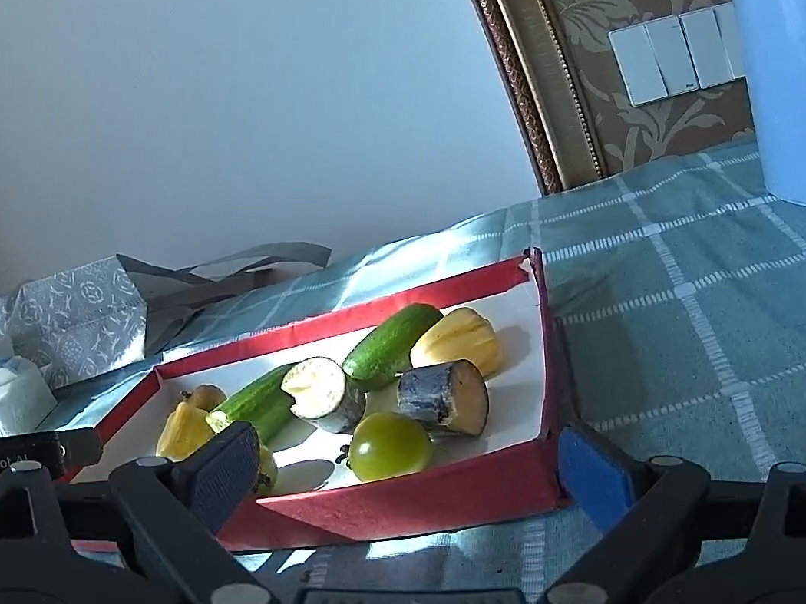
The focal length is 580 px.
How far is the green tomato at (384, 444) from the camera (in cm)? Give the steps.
True span ≈ 3.5 cm
Edge pixels: (348, 452), (428, 436)
Span in the image = √((428 - 348)² + (452 - 436)²) = 82 px
Distance from the camera = focal length · true span / span in the image = 580 · 3.5 / 82 = 24.8 cm
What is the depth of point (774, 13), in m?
0.300
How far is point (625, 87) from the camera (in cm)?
58.6
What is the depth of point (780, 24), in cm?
30.0
